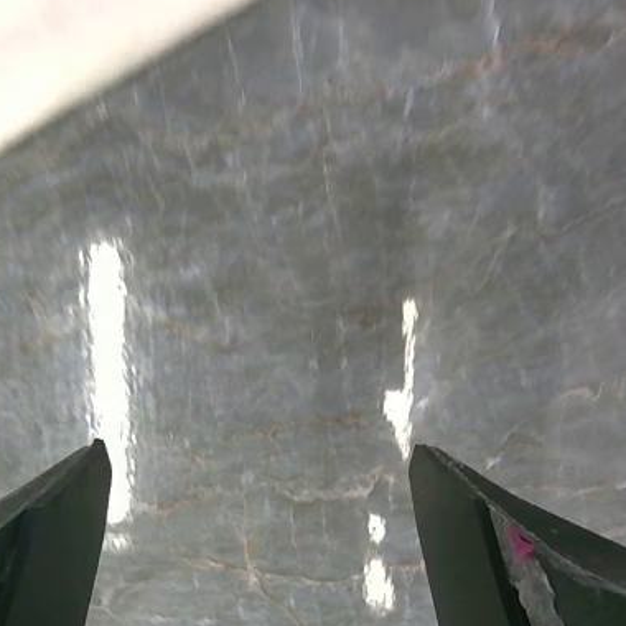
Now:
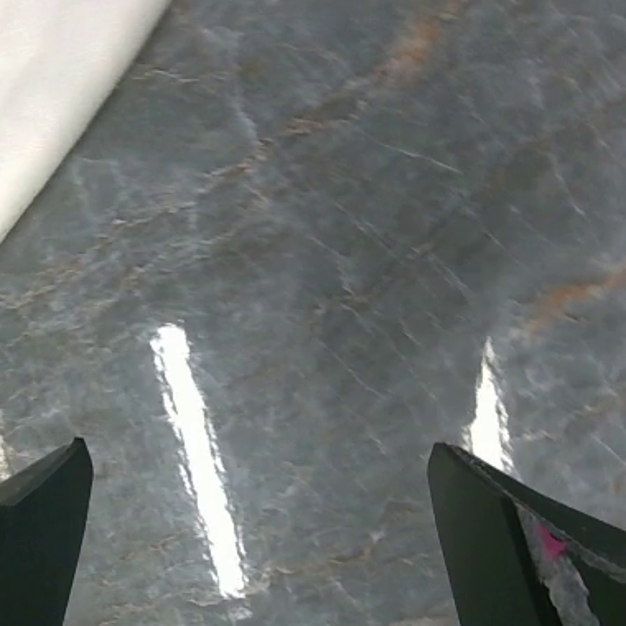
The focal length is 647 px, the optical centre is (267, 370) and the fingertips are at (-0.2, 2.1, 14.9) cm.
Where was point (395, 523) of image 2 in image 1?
[513, 453]
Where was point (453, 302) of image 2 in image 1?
out of view
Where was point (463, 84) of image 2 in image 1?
out of view
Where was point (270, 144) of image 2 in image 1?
[511, 53]
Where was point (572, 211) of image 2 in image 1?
out of view
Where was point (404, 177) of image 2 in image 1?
out of view
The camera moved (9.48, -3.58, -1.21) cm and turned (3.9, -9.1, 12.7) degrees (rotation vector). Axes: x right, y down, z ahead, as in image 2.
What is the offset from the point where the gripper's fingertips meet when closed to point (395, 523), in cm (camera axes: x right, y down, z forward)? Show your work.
In image 1: (513, 453)
Lens distortion: small
Without the rotation = (513, 453) rotated by (-3.9, 9.1, -12.7) degrees = (660, 433)
Parallax in x = 660 - 395 = 265 px
Pixels from centre = 660 - 267 = 393 px
Depth = (focal length × move right - pixels from centre × move ahead) / parallax = (647 × 9.48 - 393 × (-1.21)) / 265 = (6133.56 - (-475.53)) / 265 = 6609.09 / 265 = 24.9 cm
Right of the camera = (x - centre x) × depth / focal length = (395 - 267) × 24.9 / 647 = 4.9 cm
Down from the camera = (y - centre y) × depth / focal length = (523 - 370) × 24.9 / 647 = 5.9 cm
From the fingertips = (right, down, depth) - fingertips = (4.9, 5.9, 24.9) - (-0.2, 2.1, 14.9) = (5.1, 3.8, 10.0) cm
Between the fingers? no
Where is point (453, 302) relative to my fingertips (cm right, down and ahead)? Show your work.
In image 1: out of view, so can't triangulate
Depth by eye ≈ 22.9 cm
Right of the camera = (x - centre x) × depth / focal length = (453 - 267) × 22.9 / 647 = 6.6 cm
Down from the camera = (y - centre y) × depth / focal length = (302 - 370) × 22.9 / 647 = -2.4 cm
From the fingertips = (right, down, depth) - fingertips = (6.6, -2.4, 22.9) - (-0.2, 2.1, 14.9) = (6.8, -4.5, 8.0) cm
Between the fingers? no
